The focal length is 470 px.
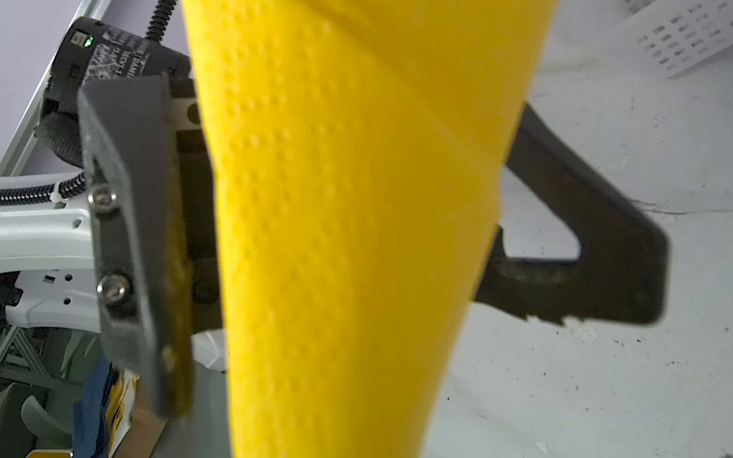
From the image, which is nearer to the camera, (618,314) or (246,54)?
(246,54)

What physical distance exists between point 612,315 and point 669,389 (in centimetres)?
28.6

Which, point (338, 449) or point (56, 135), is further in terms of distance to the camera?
point (56, 135)

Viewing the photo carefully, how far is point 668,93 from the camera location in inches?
15.27

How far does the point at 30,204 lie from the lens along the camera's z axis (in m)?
0.284

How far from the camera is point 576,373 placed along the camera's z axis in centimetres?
37.8

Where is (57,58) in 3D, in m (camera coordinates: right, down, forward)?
(-0.126, -0.064, 0.169)

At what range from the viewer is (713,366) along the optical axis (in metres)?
0.325

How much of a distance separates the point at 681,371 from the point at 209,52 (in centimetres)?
36.7

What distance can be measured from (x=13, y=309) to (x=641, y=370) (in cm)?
45.4

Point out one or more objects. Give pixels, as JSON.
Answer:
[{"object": "napkin", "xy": [336, 207]}]

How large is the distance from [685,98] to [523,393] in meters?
0.241

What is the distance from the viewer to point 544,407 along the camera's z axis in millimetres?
388

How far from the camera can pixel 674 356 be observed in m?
0.340

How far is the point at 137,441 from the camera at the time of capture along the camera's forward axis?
0.786 m

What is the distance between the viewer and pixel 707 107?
366 mm

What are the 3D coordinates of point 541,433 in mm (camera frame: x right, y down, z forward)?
(120, 131, 385)
